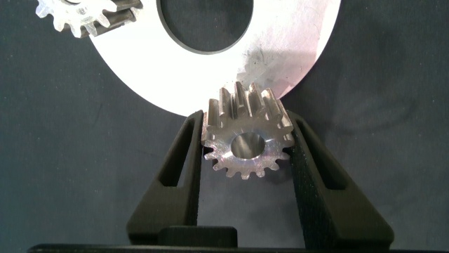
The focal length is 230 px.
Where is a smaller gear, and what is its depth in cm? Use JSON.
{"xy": [247, 140], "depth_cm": 10.7}
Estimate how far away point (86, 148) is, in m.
0.18
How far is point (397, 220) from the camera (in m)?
0.21
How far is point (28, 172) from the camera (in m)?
0.20
